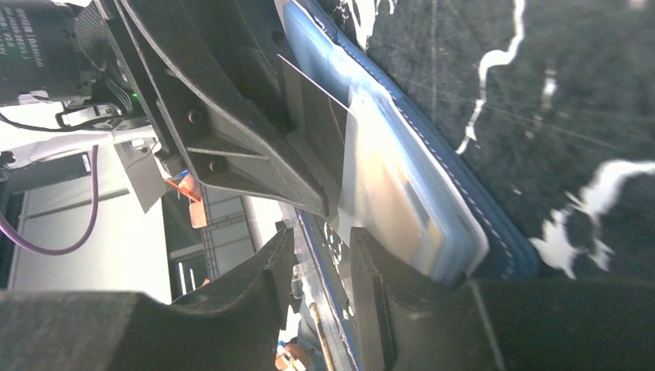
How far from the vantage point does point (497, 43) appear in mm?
63

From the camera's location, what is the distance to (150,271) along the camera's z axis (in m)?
2.737

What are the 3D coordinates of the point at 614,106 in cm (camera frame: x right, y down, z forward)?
(3.9, -1.1, 4.6)

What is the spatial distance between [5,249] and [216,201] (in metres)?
1.763

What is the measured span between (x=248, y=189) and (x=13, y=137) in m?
0.270

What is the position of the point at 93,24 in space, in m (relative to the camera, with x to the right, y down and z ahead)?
(-0.125, -0.086, 0.182)

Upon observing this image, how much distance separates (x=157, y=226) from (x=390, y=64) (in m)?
3.249

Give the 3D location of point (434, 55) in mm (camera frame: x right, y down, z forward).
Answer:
(25, -31, 81)

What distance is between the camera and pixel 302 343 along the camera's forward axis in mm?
1150

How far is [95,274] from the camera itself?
2714 mm

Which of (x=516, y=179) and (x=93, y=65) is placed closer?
(x=516, y=179)

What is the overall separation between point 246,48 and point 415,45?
0.101 m

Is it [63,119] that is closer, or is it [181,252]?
[63,119]

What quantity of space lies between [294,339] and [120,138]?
3.117ft

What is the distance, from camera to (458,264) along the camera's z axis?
0.081 m

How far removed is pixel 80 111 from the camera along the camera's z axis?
262 millimetres

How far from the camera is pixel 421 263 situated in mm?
93

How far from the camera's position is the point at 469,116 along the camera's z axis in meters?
0.076

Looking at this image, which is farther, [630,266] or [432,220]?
[432,220]

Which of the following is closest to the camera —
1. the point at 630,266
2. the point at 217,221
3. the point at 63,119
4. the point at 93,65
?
the point at 630,266

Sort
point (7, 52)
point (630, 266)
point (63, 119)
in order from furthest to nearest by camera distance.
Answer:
point (63, 119), point (7, 52), point (630, 266)

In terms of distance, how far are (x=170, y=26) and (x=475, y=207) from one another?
134 mm

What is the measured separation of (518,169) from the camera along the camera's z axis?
0.217 ft
